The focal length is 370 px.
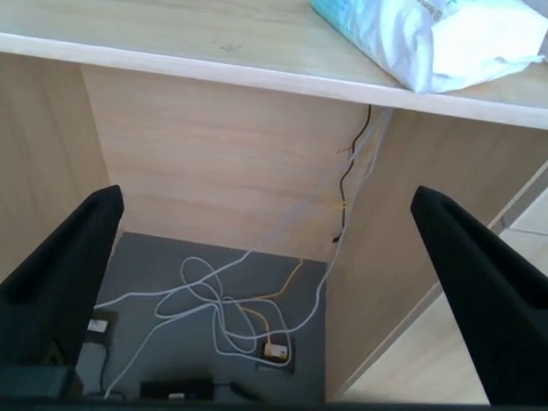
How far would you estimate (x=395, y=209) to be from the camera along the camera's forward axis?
75.7cm

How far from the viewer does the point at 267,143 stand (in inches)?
36.44

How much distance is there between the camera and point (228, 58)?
34.0cm

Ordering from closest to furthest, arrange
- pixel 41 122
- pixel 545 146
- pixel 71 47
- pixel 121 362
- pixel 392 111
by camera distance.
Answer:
pixel 71 47
pixel 545 146
pixel 41 122
pixel 392 111
pixel 121 362

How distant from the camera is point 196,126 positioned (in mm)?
898

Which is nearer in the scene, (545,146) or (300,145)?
(545,146)

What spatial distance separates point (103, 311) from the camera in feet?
3.489

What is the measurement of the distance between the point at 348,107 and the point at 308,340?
2.176 feet

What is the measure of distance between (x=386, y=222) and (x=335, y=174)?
23.3 cm

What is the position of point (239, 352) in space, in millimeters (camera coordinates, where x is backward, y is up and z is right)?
(-1042, -417, -101)

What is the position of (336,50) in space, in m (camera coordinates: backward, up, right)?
(-0.376, 0.152, 0.060)

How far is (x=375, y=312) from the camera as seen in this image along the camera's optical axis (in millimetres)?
779

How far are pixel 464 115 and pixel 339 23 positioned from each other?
0.515 ft

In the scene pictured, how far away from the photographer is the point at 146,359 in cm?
99.1

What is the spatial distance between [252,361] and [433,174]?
71.3 cm

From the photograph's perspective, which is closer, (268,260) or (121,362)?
(121,362)

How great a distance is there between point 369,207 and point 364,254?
0.111 metres

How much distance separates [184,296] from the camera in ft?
3.646

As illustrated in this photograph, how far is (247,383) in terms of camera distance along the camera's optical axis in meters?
1.003

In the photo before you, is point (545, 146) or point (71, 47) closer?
point (71, 47)

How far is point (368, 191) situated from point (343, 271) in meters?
0.244

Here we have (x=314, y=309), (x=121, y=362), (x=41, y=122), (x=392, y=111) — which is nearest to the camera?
(x=41, y=122)

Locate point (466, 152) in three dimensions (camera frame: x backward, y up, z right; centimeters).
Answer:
(-54.6, 7.4, 26.7)
